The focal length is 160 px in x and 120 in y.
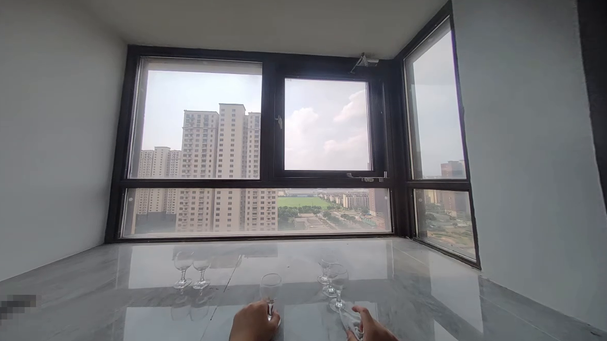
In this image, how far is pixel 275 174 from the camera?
0.998m

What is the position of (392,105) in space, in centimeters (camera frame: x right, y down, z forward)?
(59.0, -57.6, 113.7)

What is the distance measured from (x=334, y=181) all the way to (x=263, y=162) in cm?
49.4

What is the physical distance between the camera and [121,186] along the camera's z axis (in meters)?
0.896

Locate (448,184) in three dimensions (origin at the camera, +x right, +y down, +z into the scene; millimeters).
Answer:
(913, 123, 1112)

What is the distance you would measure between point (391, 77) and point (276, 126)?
0.884 metres

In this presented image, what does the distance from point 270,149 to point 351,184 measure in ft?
1.999

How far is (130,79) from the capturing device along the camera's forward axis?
2.829ft

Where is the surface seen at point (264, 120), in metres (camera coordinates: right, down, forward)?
(-0.248, -0.420, 0.988)

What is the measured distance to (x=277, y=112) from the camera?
1.047 metres

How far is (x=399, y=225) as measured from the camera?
109.7 cm

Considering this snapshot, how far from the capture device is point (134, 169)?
37.32 inches

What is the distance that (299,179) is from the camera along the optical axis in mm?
1050

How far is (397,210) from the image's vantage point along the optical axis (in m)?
1.112

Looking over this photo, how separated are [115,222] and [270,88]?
148.2 cm

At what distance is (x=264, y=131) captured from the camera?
98.6 cm
